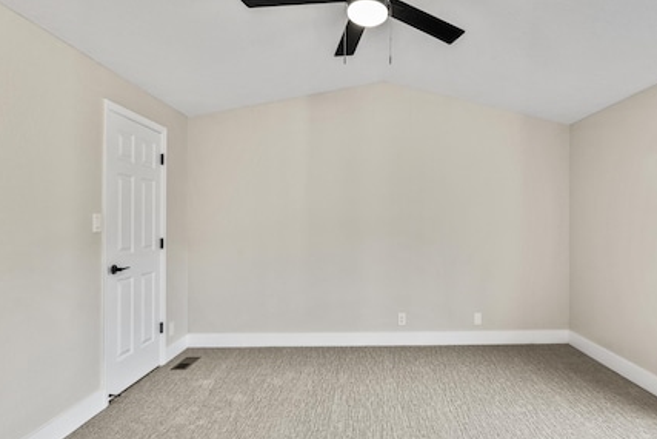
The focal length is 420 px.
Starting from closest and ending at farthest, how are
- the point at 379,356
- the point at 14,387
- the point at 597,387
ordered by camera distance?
1. the point at 14,387
2. the point at 597,387
3. the point at 379,356

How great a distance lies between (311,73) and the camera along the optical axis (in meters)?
3.77

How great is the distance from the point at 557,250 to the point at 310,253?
2618mm

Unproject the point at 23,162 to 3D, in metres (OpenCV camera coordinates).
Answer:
(-1.58, -0.30, 2.46)

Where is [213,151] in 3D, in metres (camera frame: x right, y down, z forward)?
(-1.13, -0.68, 4.46)

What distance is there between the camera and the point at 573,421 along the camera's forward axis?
2.47m

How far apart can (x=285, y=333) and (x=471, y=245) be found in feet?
6.98

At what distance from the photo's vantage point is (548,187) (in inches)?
163

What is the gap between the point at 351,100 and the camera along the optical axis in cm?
434

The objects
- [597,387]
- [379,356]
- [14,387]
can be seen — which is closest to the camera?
[14,387]

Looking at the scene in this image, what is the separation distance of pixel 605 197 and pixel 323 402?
297cm

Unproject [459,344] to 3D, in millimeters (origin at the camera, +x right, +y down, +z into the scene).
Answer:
(1374, 1297, 4147)

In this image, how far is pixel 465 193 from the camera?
4209 mm

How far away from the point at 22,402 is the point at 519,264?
159 inches

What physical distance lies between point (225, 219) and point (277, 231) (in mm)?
542

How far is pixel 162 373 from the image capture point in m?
3.71

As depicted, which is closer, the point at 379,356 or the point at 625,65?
the point at 625,65

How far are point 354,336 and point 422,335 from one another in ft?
2.30

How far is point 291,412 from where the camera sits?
2.84 metres

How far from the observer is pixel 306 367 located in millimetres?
3681

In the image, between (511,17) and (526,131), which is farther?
(526,131)

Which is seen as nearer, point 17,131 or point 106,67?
point 17,131

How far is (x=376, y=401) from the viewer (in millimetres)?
2921
